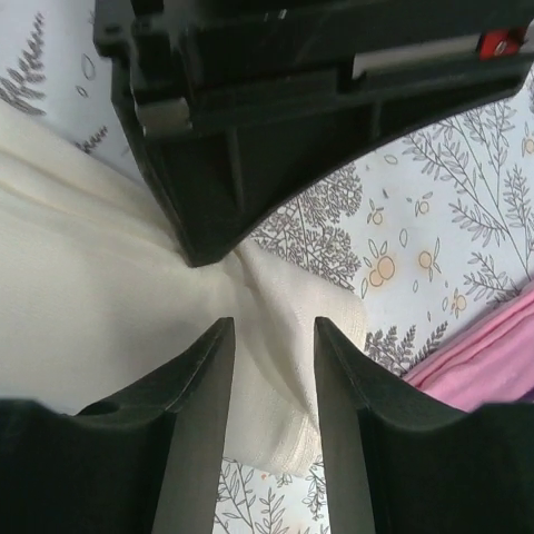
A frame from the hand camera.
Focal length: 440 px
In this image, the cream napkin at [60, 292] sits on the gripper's left.
